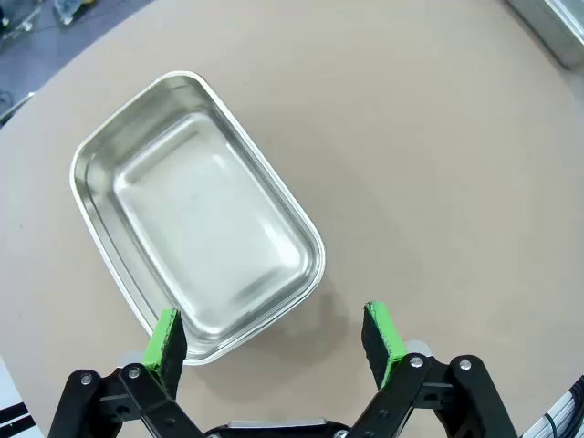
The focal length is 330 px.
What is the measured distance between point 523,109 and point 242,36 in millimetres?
277

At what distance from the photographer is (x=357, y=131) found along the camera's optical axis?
25.7 centimetres

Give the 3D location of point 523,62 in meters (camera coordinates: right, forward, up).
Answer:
(0.241, 0.256, 0.168)

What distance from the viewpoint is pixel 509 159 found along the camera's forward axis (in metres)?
0.248

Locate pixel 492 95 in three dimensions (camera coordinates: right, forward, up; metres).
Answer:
(0.187, 0.254, 0.120)

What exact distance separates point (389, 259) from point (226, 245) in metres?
0.126

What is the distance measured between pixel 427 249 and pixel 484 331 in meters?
0.089

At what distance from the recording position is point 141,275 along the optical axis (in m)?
0.254

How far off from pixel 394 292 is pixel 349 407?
0.100m

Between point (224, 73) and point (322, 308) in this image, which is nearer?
point (322, 308)

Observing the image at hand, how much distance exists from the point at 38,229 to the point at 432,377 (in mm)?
352

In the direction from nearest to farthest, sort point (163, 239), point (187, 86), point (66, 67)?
point (187, 86) < point (163, 239) < point (66, 67)

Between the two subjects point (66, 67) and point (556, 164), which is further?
point (66, 67)

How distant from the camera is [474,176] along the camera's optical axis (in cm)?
24.8

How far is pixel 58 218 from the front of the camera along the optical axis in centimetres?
26.7

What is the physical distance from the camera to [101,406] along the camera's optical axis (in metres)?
0.082

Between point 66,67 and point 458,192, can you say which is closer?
point 458,192

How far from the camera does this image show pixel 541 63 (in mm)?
255

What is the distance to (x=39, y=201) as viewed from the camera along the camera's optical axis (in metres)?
0.270

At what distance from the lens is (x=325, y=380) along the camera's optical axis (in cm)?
23.9

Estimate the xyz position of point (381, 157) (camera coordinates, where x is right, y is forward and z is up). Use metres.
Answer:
(0.071, 0.254, 0.053)

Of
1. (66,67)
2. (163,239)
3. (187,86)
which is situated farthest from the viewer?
(66,67)

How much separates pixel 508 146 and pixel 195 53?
0.300 metres
